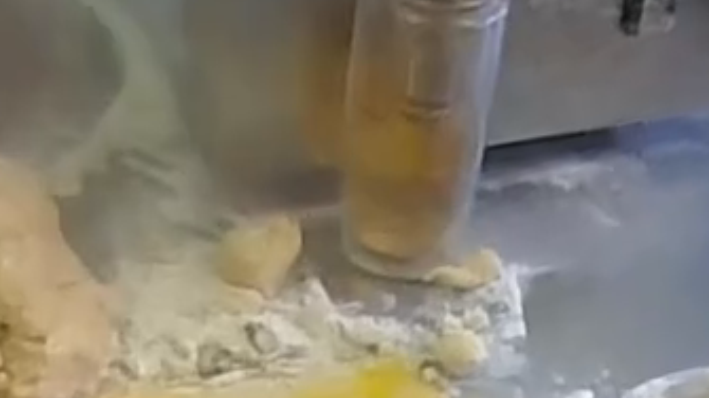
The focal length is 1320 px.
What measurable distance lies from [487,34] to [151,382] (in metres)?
0.240

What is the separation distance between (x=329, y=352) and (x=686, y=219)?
0.874 ft

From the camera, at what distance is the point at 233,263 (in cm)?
70.5

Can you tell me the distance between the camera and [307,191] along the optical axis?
78.5cm

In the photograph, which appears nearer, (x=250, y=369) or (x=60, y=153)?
(x=250, y=369)

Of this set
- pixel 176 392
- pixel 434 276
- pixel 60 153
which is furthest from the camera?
pixel 60 153

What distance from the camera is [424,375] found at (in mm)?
673

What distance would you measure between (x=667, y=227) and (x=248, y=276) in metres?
0.273

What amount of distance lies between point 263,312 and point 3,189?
0.483 feet

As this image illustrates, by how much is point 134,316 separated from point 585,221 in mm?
285

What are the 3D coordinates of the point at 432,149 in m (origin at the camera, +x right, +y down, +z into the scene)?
(0.042, -0.026, 0.701)

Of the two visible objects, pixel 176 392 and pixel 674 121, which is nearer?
pixel 176 392

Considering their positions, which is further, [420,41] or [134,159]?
[134,159]

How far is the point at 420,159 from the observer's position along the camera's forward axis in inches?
27.70

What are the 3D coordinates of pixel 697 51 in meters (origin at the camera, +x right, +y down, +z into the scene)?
(0.210, -0.090, 0.805)

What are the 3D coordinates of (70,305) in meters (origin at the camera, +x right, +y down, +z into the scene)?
(-0.132, 0.050, 0.614)

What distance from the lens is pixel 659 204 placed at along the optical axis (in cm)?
81.7

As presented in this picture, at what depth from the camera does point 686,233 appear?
80.6 cm

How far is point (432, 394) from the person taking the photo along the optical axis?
26.12 inches

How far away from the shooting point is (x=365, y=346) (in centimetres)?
68.1

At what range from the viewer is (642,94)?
81.8cm

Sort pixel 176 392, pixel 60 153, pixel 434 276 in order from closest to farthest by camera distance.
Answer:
pixel 176 392 → pixel 434 276 → pixel 60 153

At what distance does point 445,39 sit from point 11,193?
0.225m
